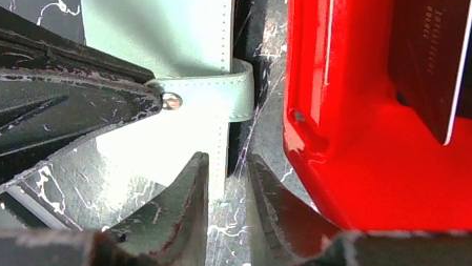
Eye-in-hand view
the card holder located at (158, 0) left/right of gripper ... Left.
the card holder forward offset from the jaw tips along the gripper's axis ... 2.0 inches.
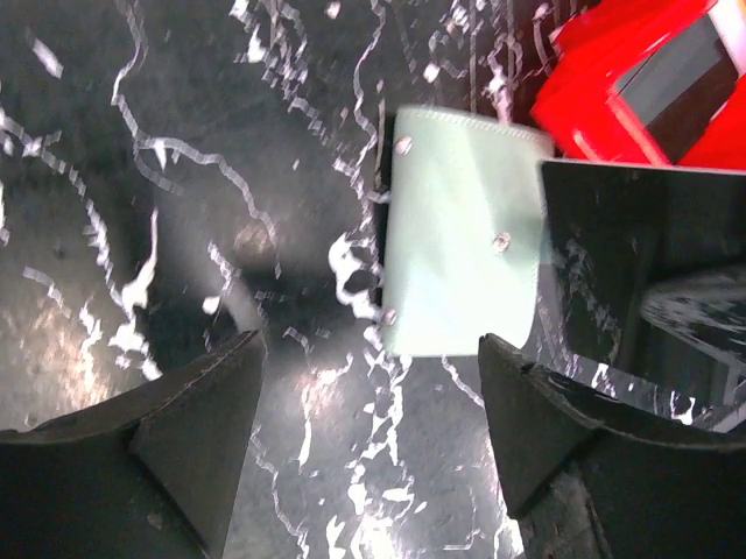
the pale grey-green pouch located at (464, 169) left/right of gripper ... Right.
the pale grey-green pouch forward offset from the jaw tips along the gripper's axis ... 3.2 inches.
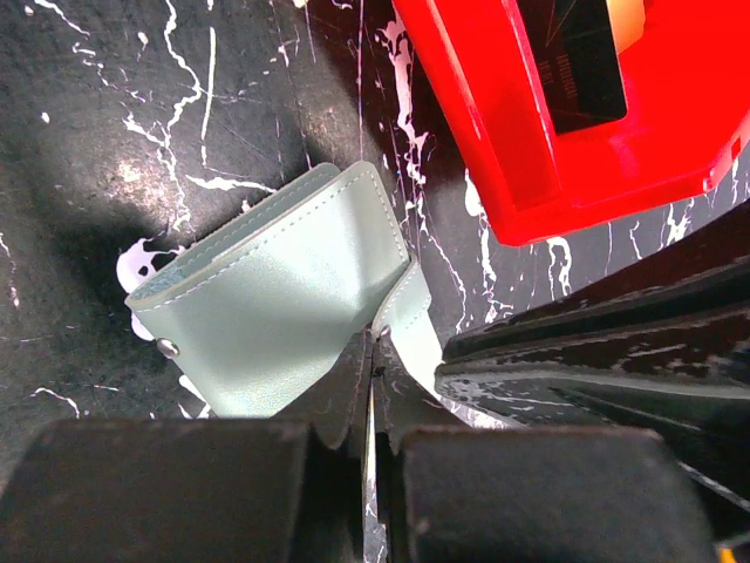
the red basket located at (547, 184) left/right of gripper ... Right.
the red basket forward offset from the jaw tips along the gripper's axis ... 1.6 inches.
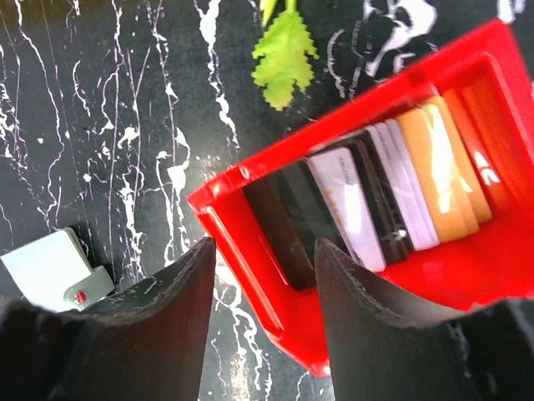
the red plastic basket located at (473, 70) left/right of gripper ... Right.
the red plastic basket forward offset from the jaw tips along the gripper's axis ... 2.0 inches.
